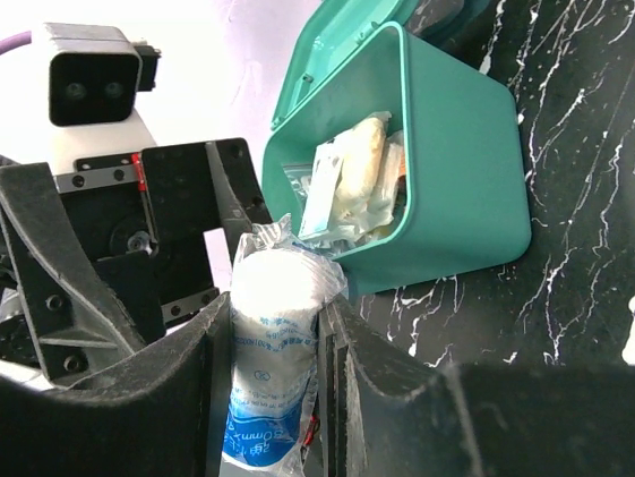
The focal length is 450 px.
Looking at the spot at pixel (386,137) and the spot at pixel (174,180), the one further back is the spot at pixel (386,137).
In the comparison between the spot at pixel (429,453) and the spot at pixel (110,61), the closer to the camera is the spot at pixel (429,453).
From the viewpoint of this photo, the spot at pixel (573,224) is 11.8 in away.
